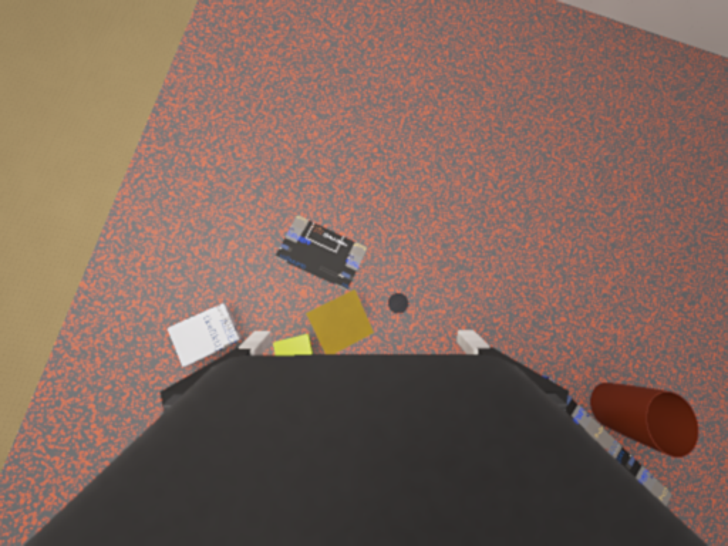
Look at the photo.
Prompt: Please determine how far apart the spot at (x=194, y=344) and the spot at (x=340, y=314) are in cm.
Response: 14

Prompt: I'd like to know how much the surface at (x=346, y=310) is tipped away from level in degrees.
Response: 19

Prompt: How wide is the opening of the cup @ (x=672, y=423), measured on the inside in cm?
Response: 6

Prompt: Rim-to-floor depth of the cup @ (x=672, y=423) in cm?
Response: 5

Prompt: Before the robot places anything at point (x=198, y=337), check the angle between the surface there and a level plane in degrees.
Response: 0

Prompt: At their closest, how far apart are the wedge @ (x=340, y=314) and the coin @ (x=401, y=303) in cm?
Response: 3

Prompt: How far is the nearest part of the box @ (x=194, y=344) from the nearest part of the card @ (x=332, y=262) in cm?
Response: 7

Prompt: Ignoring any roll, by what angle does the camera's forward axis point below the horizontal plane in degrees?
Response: 77

